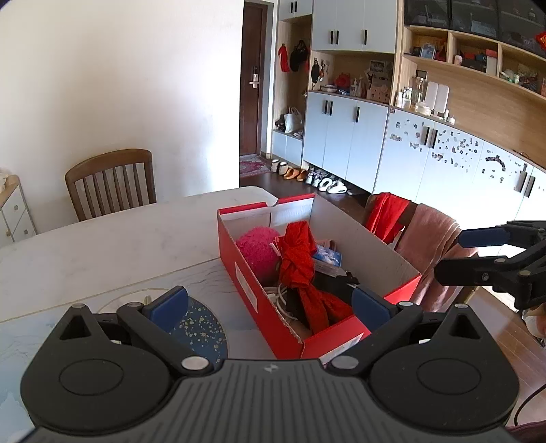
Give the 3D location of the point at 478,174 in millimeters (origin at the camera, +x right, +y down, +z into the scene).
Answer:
(1414, -344, 1287)

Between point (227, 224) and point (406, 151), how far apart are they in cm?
181.5

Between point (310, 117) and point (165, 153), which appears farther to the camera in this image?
point (310, 117)

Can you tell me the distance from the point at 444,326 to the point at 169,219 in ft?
2.029

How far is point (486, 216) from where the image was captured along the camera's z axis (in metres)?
1.302

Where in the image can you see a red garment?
(387, 214)

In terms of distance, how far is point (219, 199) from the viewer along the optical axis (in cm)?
69.7

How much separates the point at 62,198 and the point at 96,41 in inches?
31.72

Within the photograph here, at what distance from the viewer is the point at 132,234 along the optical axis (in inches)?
21.04

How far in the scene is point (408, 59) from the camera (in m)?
1.559

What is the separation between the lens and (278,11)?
224.9 cm

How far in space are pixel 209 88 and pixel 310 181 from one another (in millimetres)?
1686

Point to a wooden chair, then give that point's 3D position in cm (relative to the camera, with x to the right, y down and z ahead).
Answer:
(111, 182), at (-78.3, -20.9, 106.5)

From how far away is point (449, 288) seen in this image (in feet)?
1.796

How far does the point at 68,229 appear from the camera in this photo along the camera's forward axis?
1.737 feet

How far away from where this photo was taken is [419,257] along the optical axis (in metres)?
0.638

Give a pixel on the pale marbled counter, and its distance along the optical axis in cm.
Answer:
(102,238), 51.4 cm

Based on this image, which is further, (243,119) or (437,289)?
(243,119)

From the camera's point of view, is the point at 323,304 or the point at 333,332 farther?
the point at 323,304

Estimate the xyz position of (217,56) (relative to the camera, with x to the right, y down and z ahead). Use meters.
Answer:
(-0.285, -0.897, 1.119)

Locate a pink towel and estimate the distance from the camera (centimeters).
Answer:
(430, 245), 60.8 centimeters
